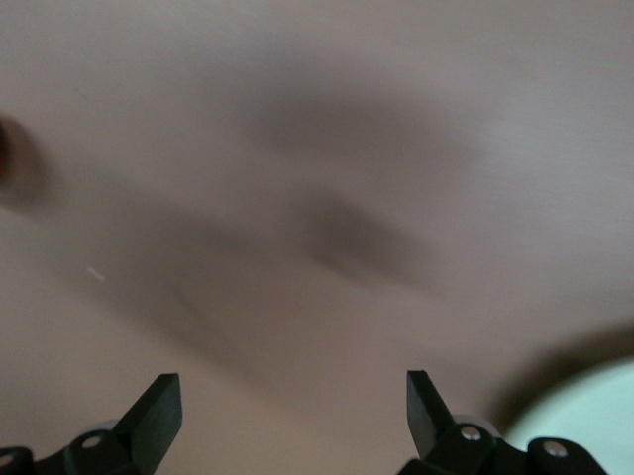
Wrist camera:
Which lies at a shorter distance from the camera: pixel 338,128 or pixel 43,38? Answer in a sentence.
That's pixel 338,128.
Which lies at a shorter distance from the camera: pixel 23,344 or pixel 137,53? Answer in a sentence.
That's pixel 137,53.
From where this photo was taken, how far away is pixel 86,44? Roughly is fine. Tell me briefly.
26 cm.
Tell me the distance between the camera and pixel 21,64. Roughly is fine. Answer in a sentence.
It's 28 cm away.
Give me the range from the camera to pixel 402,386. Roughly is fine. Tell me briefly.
Depth: 27 cm.
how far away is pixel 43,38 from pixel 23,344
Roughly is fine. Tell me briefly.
Estimated: 28 cm.
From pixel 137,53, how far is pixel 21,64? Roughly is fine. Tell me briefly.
Just about 10 cm.
